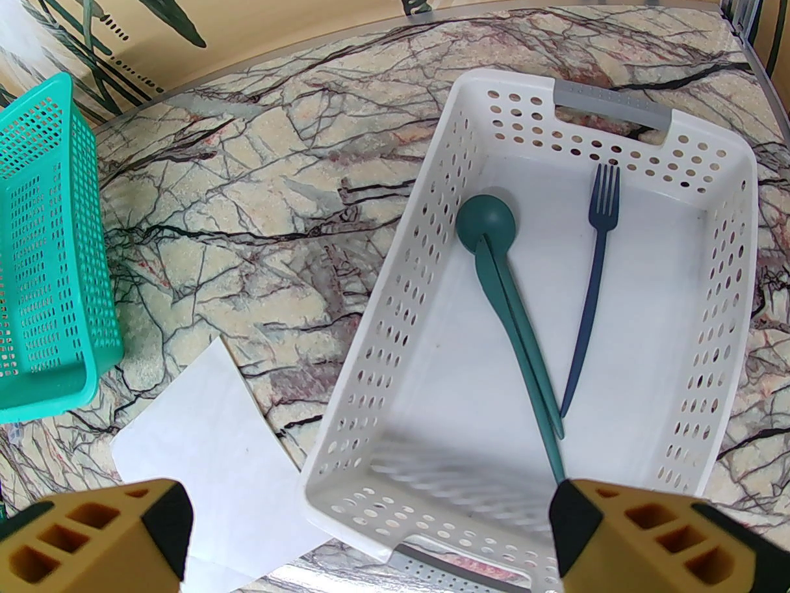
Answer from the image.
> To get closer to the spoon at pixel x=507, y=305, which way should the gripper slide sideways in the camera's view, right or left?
right
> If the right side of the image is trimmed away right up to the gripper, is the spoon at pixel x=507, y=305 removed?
yes
